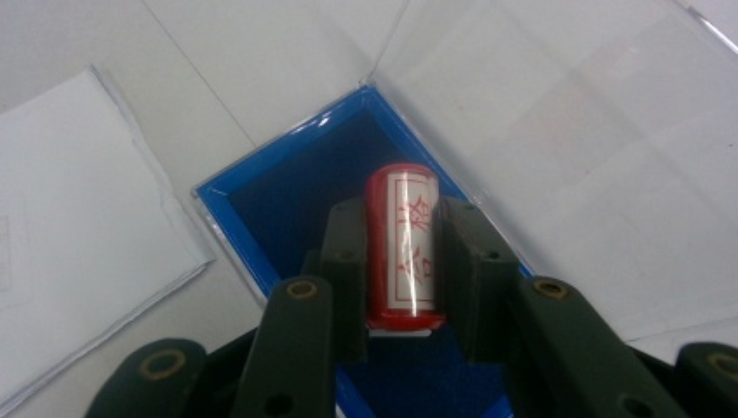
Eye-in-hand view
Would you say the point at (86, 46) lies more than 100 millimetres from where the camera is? Yes
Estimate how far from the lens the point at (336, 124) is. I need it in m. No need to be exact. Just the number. 0.15
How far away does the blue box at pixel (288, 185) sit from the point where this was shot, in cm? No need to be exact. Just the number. 14
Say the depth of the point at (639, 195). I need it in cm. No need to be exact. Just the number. 17
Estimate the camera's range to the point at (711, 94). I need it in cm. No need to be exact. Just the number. 19
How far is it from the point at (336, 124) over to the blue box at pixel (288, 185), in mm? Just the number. 32
